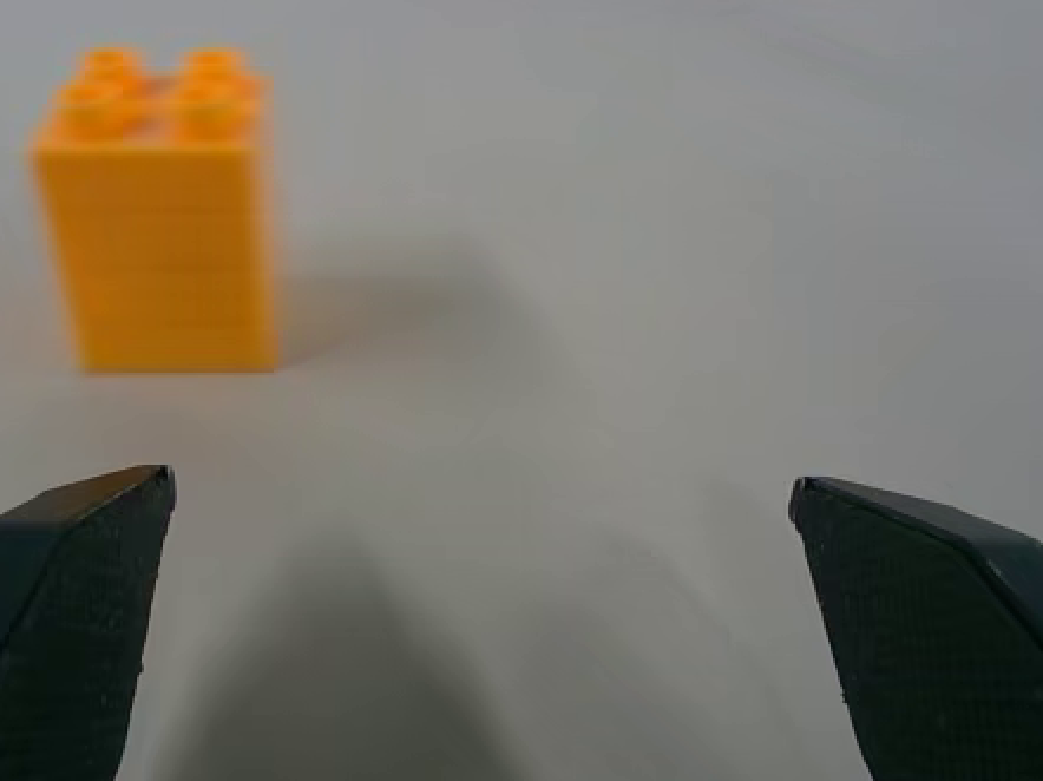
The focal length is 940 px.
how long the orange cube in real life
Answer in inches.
1.9

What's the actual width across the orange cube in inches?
1.3

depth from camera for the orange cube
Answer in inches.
5.3

